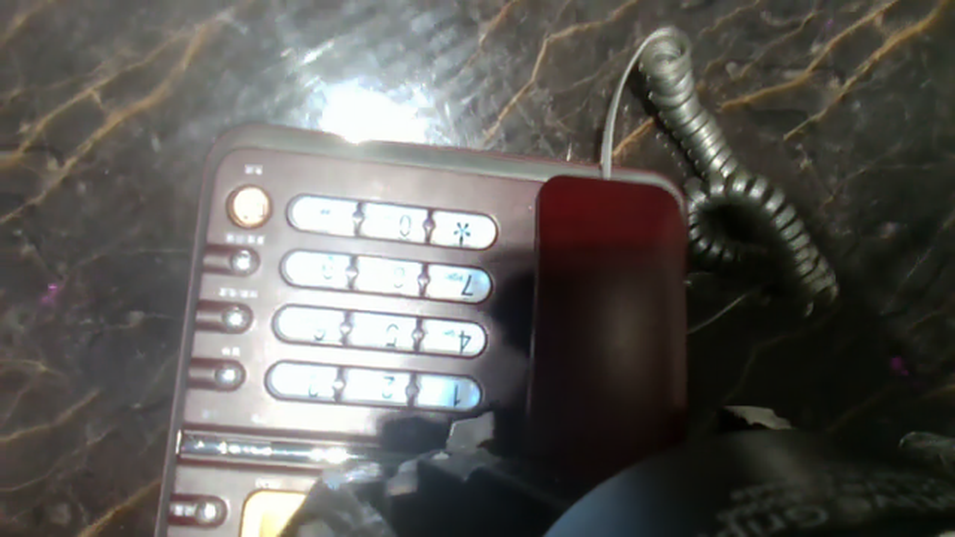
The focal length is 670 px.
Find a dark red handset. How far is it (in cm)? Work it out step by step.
Pixel: (608, 373)
Edge pixels: (535, 327), (684, 334)
Apparent span = √((684 - 535)² + (334 - 327)²) = 149 px
Actual span ≈ 4.9 cm
Distance = focal length · actual span / apparent span = 670 · 4.9 / 149 = 22.0 cm
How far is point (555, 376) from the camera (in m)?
0.215
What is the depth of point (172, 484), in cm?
21.4
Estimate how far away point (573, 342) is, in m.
0.218
